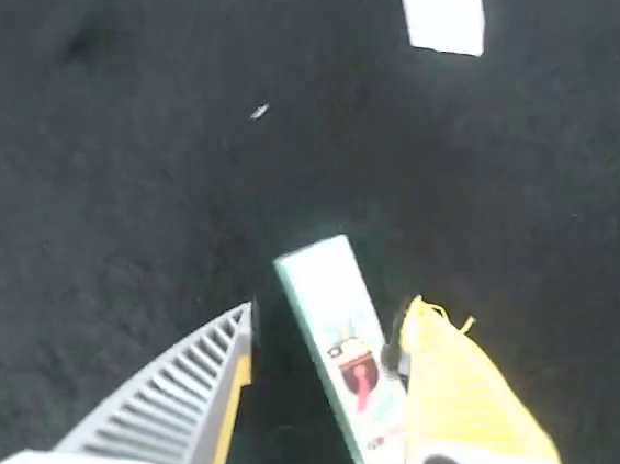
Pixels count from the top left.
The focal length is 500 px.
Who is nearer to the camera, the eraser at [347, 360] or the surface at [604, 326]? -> The eraser at [347, 360].
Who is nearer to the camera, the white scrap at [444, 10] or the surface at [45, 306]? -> The surface at [45, 306].
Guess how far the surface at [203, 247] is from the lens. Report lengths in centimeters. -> About 13.4 cm.
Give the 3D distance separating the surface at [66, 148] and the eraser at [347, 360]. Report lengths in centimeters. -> About 9.1 cm.
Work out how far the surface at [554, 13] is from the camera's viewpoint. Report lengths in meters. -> About 0.154 m.
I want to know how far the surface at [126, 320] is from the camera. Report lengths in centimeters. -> About 13.0 cm.
